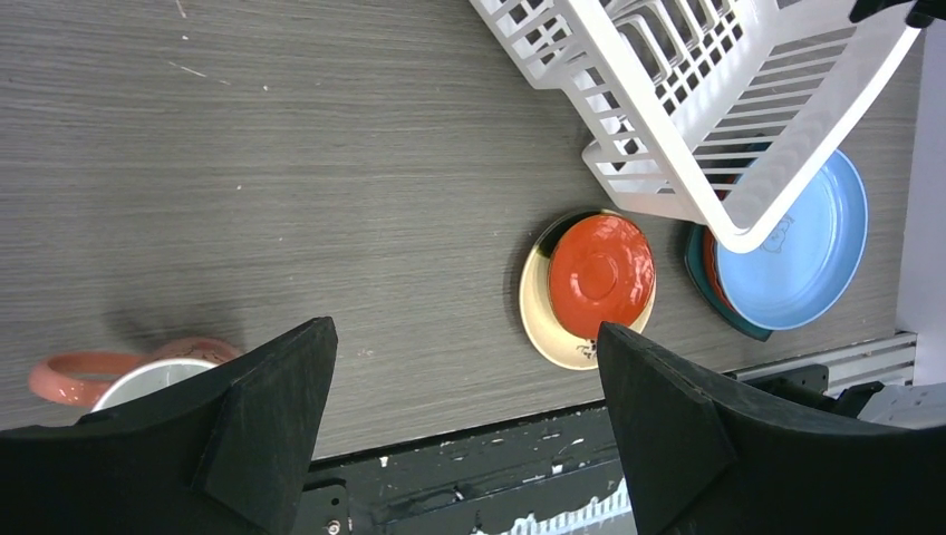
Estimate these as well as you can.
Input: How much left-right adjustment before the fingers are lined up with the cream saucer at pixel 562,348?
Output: 8.7 centimeters to the right
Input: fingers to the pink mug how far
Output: 23.8 centimeters
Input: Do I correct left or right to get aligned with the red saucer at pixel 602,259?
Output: right
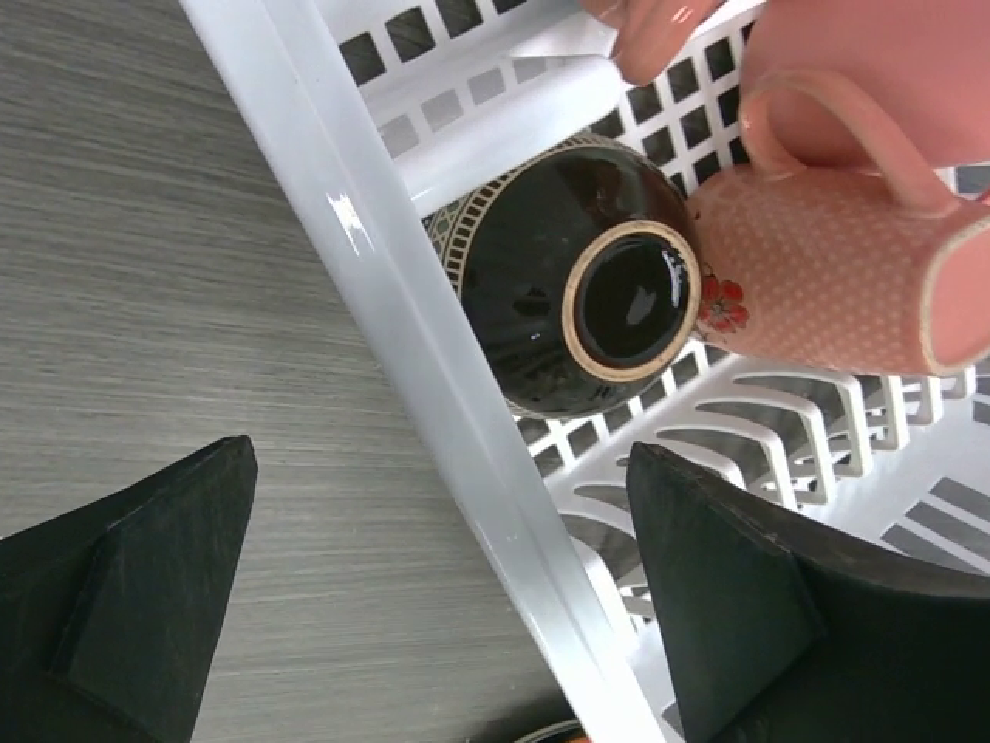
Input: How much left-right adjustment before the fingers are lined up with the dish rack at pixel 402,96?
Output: 1.2 centimeters to the left
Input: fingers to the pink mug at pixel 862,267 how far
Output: 16.3 centimeters
